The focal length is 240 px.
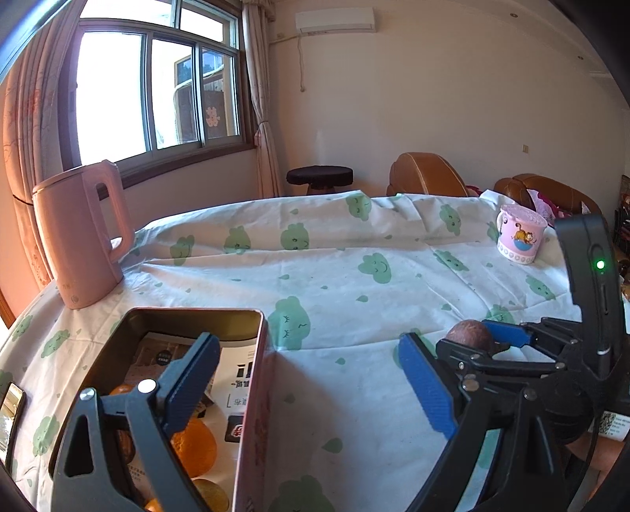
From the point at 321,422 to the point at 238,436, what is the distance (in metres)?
0.061

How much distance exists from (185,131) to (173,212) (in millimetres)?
648

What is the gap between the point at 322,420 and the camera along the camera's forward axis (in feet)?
0.483

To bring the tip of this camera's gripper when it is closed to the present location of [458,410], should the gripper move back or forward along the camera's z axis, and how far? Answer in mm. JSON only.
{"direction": "back", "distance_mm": 73}

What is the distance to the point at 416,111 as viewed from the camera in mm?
1790

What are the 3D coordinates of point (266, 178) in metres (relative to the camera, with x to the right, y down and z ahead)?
(-0.400, -0.873, 2.164)

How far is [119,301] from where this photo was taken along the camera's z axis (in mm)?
269

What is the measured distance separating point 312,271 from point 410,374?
23.1 cm

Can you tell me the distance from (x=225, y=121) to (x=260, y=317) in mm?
2253

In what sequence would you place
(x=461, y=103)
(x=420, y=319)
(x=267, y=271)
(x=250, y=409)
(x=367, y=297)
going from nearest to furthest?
(x=250, y=409) < (x=420, y=319) < (x=367, y=297) < (x=267, y=271) < (x=461, y=103)

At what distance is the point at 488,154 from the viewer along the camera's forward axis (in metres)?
1.757

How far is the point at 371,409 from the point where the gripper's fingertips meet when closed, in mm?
86

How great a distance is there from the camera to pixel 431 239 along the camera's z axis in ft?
1.200

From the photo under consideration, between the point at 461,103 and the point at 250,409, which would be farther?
the point at 461,103

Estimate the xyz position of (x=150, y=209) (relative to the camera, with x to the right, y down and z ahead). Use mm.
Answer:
(-860, -328, 1077)

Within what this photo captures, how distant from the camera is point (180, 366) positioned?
3.14 inches

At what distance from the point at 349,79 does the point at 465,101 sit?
46.62 inches

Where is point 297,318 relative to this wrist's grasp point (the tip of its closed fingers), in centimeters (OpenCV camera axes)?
(-1.1, 1.5, 11.2)

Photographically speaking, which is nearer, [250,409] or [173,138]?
[250,409]

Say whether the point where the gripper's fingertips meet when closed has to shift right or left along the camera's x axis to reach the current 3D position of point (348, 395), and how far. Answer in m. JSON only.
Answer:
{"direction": "right", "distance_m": 0.031}

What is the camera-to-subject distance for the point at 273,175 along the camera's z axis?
7.092 feet

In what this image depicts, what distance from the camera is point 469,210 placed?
0.384 metres

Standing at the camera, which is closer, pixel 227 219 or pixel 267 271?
pixel 267 271

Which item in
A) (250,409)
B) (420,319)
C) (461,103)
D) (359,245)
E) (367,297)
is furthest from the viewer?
(461,103)

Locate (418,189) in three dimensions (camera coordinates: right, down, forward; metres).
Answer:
(0.618, -0.447, 1.194)

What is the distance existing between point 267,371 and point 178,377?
0.101m

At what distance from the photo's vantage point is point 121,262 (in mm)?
356
